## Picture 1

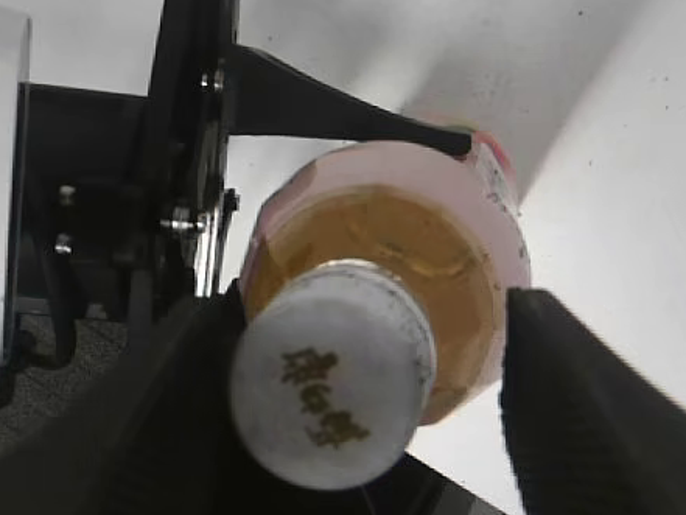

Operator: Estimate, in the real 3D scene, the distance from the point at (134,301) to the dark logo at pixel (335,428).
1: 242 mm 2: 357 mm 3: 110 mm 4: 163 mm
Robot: 3: 110 mm
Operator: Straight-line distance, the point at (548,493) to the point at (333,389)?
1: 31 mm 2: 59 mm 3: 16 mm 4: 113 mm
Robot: 1: 31 mm
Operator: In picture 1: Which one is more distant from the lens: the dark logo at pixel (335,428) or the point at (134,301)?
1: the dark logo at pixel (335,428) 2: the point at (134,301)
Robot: 2: the point at (134,301)
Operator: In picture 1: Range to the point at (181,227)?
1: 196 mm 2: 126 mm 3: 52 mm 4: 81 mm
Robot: 1: 196 mm
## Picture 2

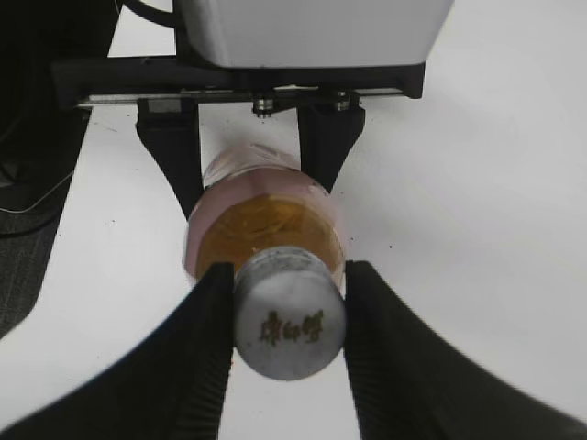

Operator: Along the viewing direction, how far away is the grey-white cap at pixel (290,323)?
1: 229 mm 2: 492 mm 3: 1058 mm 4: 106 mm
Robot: 4: 106 mm
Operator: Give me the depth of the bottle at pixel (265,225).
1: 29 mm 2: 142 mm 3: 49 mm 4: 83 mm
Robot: 2: 142 mm
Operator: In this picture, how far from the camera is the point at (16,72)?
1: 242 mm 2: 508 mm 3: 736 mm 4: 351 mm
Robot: 4: 351 mm
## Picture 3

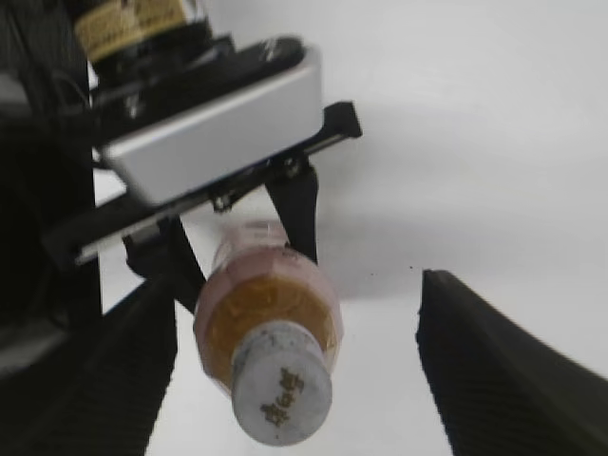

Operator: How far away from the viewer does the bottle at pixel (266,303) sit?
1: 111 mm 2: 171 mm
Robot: 2: 171 mm
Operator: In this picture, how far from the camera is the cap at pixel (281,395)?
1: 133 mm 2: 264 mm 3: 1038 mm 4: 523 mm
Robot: 1: 133 mm
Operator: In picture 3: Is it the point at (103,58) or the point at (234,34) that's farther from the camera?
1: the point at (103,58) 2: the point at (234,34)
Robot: 2: the point at (234,34)
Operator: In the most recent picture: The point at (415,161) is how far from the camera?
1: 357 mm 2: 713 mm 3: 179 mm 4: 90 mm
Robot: 1: 357 mm
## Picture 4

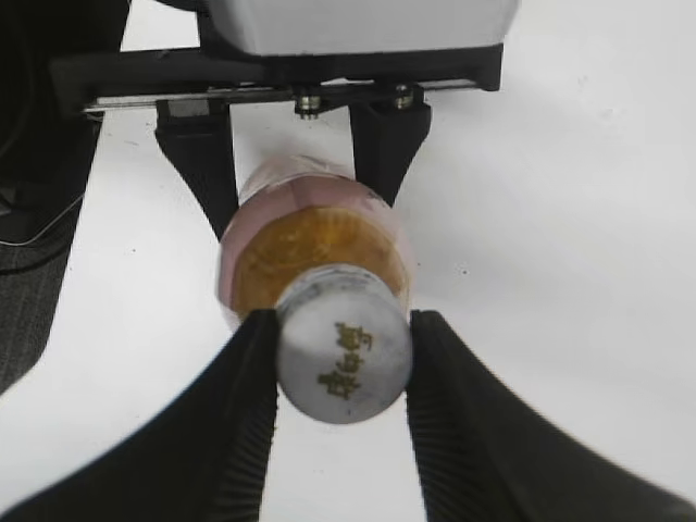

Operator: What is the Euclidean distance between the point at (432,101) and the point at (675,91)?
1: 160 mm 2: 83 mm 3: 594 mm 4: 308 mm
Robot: 1: 160 mm
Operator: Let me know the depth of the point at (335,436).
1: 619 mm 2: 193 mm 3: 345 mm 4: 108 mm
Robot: 3: 345 mm
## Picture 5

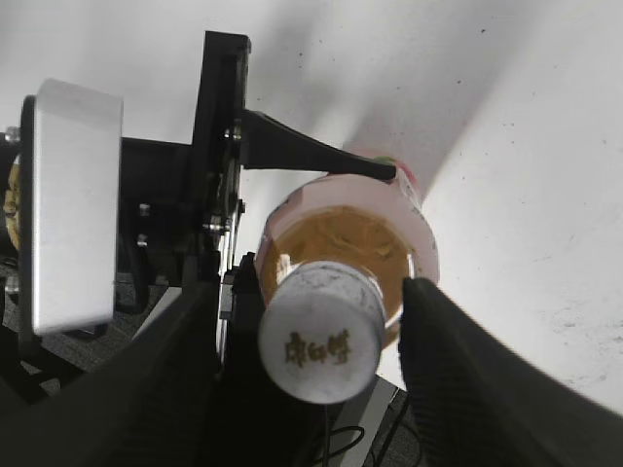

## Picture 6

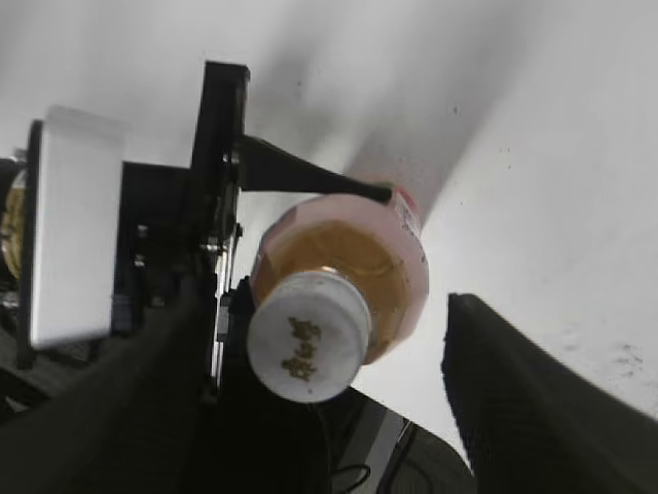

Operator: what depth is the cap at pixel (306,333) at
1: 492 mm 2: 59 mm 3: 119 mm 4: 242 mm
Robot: 3: 119 mm
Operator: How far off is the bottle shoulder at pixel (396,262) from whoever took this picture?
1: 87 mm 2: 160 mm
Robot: 2: 160 mm
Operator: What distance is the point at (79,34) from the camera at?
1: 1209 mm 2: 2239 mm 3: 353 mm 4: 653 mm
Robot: 3: 353 mm
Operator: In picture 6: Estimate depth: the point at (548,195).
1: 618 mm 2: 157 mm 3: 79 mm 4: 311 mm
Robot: 4: 311 mm
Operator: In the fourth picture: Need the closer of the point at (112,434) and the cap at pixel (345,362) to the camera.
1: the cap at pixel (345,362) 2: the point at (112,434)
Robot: 1: the cap at pixel (345,362)
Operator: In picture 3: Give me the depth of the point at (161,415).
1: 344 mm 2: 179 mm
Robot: 1: 344 mm
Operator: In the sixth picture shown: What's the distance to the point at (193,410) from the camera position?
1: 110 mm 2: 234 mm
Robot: 1: 110 mm
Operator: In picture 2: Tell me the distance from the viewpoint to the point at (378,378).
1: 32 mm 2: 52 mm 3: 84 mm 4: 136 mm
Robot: 3: 84 mm
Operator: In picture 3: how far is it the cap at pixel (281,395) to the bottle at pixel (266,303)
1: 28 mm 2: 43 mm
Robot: 2: 43 mm
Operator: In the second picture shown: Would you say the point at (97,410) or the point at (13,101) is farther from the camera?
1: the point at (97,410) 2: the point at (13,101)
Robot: 2: the point at (13,101)
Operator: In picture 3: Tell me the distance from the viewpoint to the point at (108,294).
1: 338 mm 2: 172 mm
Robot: 1: 338 mm
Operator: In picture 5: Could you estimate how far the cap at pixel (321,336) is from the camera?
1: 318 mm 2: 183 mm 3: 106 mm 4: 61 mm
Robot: 3: 106 mm
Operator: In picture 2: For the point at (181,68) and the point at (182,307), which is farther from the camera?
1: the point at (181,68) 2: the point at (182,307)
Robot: 1: the point at (181,68)
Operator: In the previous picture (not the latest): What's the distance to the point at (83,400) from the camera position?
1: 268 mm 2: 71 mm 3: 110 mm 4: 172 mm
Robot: 2: 71 mm
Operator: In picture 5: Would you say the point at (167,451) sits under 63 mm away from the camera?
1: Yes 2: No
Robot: 2: No
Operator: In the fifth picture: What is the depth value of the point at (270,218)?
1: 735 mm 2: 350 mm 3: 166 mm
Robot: 3: 166 mm
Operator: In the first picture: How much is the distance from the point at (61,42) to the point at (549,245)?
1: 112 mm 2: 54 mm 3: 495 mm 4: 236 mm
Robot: 4: 236 mm
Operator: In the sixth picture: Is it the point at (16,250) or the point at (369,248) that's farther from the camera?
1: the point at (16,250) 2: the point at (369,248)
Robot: 1: the point at (16,250)
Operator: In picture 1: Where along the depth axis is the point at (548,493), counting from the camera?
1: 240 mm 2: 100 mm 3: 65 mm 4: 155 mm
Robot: 2: 100 mm
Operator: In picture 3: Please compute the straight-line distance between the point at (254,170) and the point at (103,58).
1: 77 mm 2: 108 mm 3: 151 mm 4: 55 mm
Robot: 1: 77 mm
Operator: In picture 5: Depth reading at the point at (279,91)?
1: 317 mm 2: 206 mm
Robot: 1: 317 mm
